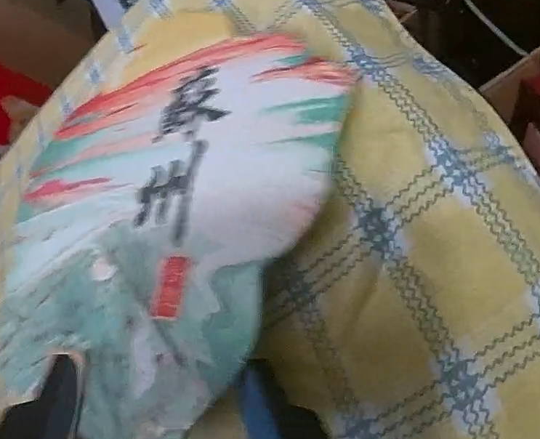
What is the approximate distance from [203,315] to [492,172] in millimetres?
95

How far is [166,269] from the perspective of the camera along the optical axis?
0.148 metres

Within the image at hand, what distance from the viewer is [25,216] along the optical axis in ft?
0.723

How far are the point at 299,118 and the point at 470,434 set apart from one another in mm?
104

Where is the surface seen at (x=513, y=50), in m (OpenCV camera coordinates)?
(0.253, -0.166, 0.378)

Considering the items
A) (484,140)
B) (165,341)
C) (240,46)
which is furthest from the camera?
(240,46)

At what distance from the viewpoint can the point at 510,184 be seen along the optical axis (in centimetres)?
10.9

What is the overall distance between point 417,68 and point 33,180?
206 millimetres

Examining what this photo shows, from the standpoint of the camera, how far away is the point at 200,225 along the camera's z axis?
14.5 centimetres

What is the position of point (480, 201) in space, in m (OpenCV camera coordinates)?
(0.056, -0.005, 0.109)

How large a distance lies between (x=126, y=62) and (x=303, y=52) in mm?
116

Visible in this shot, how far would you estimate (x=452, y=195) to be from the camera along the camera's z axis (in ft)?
0.371

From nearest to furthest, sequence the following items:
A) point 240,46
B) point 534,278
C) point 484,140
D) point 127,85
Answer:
point 534,278
point 484,140
point 240,46
point 127,85

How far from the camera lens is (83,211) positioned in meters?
0.188

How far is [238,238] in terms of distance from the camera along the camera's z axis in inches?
5.40

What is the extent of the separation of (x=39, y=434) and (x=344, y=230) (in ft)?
0.313

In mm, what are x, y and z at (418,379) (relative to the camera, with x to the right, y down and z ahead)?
(39, 38, 104)

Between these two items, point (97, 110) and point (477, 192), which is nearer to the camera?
point (477, 192)

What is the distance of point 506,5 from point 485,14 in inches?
1.00

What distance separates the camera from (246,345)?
127 millimetres

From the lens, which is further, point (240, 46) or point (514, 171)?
point (240, 46)

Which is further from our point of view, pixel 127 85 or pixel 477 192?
pixel 127 85

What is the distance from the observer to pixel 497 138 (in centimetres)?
12.0
